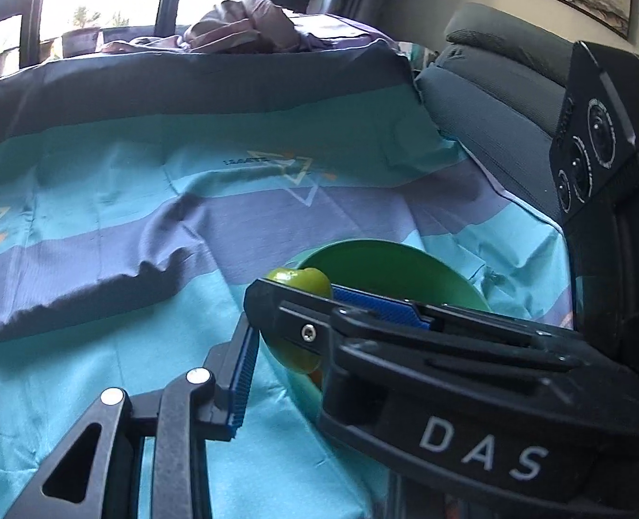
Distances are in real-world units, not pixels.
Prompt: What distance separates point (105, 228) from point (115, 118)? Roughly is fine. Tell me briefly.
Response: Roughly 25 centimeters.

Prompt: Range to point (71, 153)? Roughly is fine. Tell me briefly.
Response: 33 centimeters from the camera.

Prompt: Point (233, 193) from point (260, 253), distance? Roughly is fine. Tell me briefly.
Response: Just about 13 centimeters.

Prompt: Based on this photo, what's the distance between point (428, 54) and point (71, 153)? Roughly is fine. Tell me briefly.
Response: Straight line: 114 centimeters.

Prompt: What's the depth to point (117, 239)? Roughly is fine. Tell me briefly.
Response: Maybe 29 centimeters.

